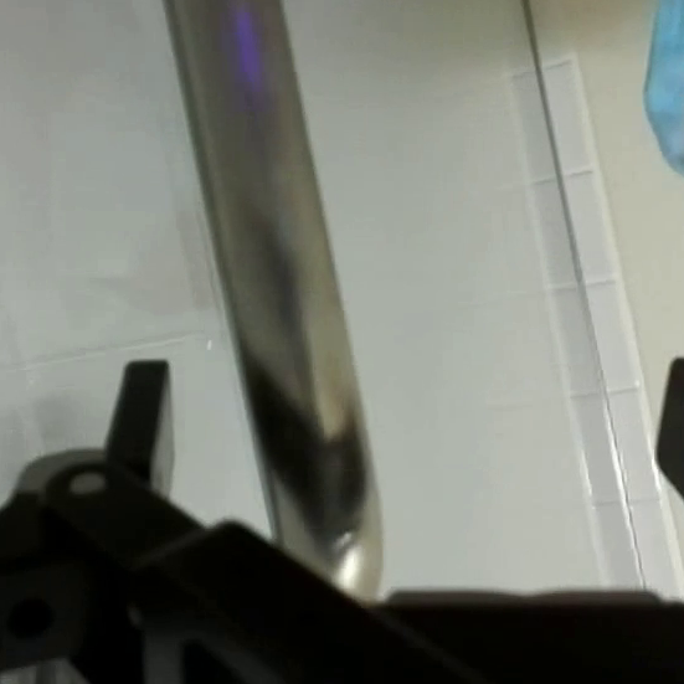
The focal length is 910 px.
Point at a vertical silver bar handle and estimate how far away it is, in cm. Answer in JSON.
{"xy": [256, 188], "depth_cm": 15.1}
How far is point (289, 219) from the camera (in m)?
0.153
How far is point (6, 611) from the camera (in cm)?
11.4
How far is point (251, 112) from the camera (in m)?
0.151
